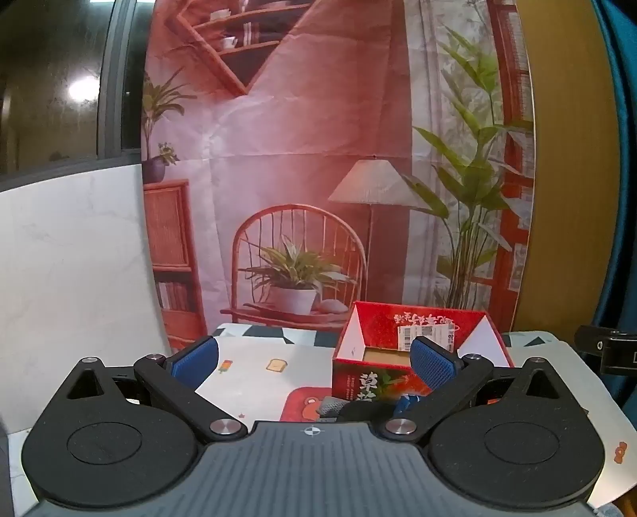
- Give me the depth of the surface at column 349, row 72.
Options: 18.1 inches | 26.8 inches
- 26.8 inches
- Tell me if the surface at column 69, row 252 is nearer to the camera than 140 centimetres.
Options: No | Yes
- Yes
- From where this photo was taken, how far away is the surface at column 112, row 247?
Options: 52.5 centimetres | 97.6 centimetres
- 97.6 centimetres
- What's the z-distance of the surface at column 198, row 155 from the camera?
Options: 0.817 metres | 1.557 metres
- 0.817 metres
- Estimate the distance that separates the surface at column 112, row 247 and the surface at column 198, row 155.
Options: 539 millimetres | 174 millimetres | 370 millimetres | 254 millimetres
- 539 millimetres
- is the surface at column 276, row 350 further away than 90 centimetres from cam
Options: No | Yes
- No
